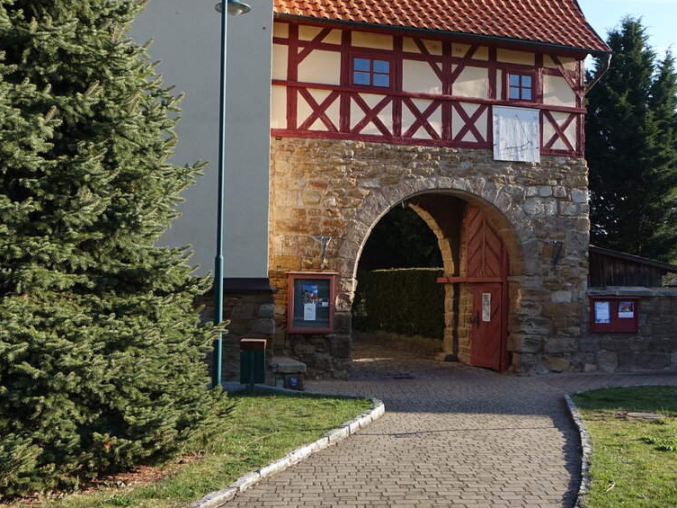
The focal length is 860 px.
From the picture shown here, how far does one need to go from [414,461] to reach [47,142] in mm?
4476

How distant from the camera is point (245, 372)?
12.7 meters

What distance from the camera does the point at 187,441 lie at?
7.91 m

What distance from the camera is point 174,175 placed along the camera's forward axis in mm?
8012

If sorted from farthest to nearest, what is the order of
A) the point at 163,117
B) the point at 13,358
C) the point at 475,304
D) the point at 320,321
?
the point at 475,304
the point at 320,321
the point at 163,117
the point at 13,358

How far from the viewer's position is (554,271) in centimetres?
1650

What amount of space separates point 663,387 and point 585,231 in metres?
3.50

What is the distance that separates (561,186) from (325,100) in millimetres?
4935

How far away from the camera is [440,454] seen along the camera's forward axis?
8825mm

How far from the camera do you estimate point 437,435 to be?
993 cm

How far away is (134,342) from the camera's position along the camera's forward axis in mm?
7263

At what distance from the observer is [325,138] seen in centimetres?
1538

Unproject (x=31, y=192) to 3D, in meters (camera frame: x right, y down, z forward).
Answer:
(-2.40, -0.48, 6.87)

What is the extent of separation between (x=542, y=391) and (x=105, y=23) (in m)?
9.38

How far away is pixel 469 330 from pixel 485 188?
14.7 ft

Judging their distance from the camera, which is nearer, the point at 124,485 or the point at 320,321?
the point at 124,485

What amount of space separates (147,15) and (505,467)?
10146 mm

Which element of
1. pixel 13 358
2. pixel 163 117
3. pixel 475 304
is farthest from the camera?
pixel 475 304

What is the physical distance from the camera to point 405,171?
51.7 ft

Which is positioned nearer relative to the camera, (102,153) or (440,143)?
(102,153)

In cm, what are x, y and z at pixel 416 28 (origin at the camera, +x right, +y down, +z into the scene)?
(142, -411, 1545)

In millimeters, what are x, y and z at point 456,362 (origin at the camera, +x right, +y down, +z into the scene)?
(2704, 2483, 19786)

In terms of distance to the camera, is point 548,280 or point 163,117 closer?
point 163,117
